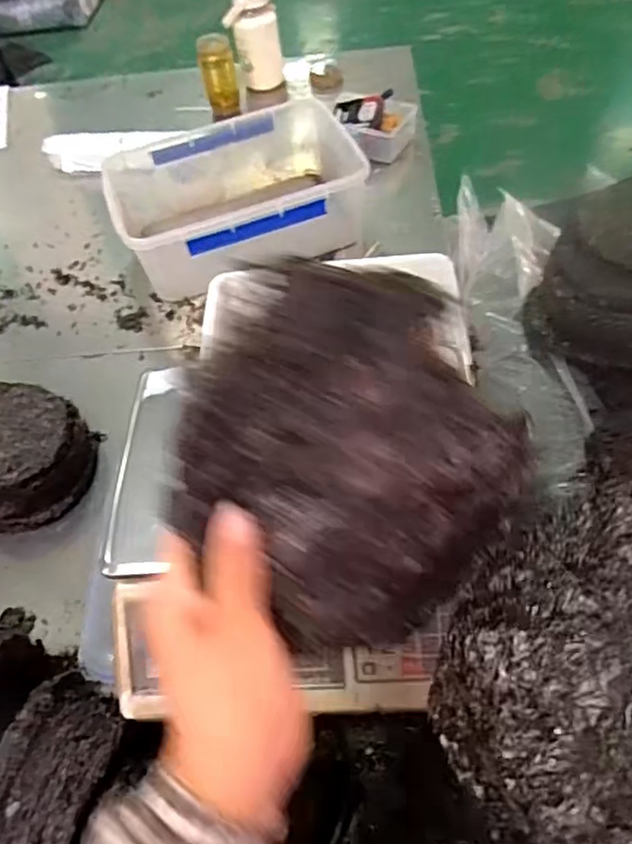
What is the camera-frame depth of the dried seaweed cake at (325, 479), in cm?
32.2
